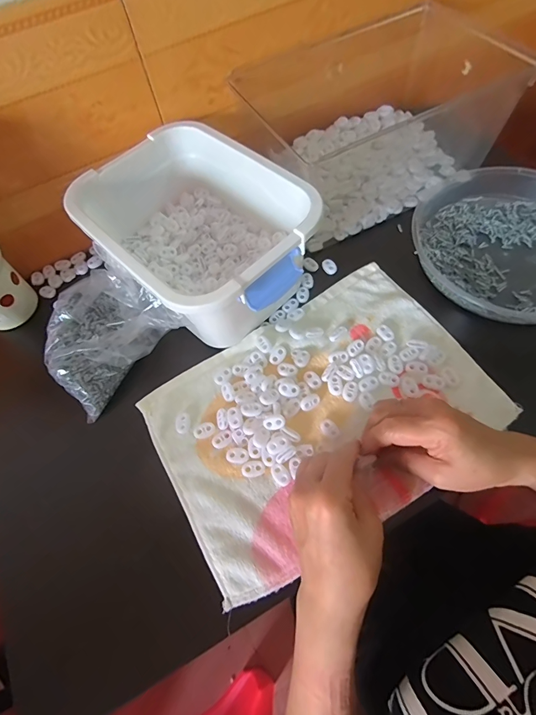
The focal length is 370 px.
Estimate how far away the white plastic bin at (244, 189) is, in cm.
42.7
